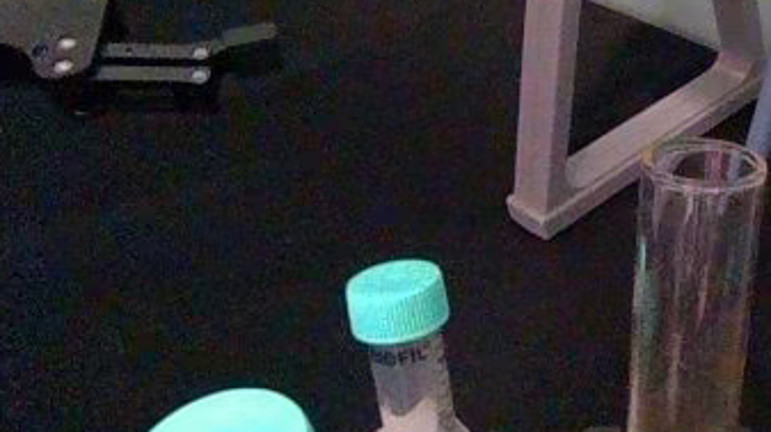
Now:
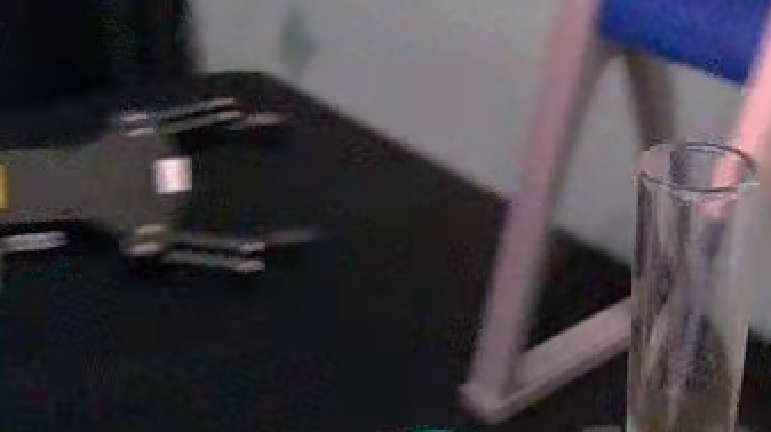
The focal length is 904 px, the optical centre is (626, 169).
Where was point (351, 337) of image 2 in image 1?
[376, 157]
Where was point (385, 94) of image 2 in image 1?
out of view
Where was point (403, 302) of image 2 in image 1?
[435, 112]
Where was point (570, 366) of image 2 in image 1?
[632, 165]
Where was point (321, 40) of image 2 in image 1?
out of view
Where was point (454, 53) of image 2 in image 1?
out of view
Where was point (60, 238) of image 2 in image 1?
out of view
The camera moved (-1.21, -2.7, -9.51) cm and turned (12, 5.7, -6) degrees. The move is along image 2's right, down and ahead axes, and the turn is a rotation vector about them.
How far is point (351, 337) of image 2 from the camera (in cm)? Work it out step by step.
Same point in image 1: (376, 157)
Lens distortion: small
Corrected for the turn = (376, 157) rotated by (-12, -5.7, 6) degrees = (263, 319)
Shift in x = 263 − 351 = -88 px
Pixels from centre = 263 − 626 = -363 px
Depth = (focal length × move right − pixels from centre × move ahead) / shift = (904 × (-1.21) − (-363) × (-9.51)) / (-88) = (-1093.84 − 3452.13) / (-88) = -4545.97 / (-88) = 51.7 cm
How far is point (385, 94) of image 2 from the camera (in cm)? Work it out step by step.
Same point in image 1: out of view, so can't triangulate
Estimated depth ≈ 78.4 cm
